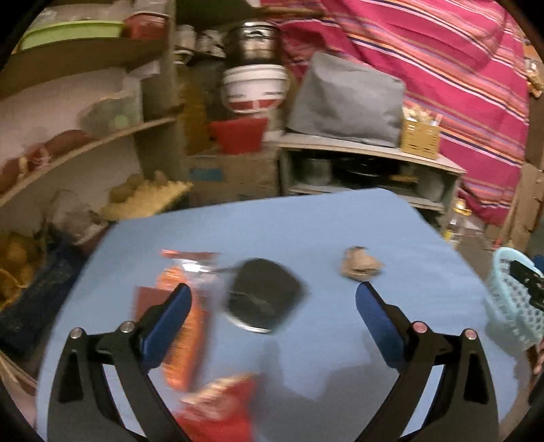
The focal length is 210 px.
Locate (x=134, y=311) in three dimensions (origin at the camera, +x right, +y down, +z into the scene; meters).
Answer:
(-0.163, 0.104, 0.192)

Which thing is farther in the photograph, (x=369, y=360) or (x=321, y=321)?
(x=321, y=321)

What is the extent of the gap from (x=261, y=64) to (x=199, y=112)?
1.159 ft

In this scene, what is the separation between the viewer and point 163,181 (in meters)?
0.72

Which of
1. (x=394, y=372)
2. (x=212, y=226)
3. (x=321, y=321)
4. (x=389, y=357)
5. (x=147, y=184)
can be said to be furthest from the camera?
(x=147, y=184)

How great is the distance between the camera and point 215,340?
8.10 inches

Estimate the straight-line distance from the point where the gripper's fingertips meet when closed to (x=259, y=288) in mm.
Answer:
88

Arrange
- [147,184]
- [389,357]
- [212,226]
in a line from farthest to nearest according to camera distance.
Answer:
[147,184] → [212,226] → [389,357]

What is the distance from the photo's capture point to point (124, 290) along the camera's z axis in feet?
0.86

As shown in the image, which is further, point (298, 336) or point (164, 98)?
point (164, 98)

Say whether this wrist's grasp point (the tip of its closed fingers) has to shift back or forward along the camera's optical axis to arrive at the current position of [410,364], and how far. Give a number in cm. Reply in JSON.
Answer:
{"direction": "back", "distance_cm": 8.4}

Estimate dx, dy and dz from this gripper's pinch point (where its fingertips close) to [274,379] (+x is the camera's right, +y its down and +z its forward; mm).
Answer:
(2, 120, 36)

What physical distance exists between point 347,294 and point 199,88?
0.98m

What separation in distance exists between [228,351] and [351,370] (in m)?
0.13

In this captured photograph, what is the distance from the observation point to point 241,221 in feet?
1.32

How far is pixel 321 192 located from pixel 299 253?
58.0cm

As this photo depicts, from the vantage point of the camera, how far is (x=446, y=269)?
254 millimetres

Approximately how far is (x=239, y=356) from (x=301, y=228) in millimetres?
246

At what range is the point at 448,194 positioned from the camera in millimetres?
651

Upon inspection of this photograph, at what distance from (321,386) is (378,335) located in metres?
0.14

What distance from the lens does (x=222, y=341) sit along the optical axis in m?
0.20

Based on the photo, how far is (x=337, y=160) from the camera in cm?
84.3

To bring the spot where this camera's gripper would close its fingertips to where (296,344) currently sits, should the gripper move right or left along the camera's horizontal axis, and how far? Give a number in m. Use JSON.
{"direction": "right", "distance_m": 0.026}

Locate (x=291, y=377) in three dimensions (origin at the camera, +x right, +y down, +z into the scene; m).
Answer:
(0.019, 0.153, 0.167)

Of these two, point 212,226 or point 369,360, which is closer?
point 369,360

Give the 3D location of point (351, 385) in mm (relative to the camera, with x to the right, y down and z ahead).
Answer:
(78, 160, 150)

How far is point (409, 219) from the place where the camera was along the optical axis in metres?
0.38
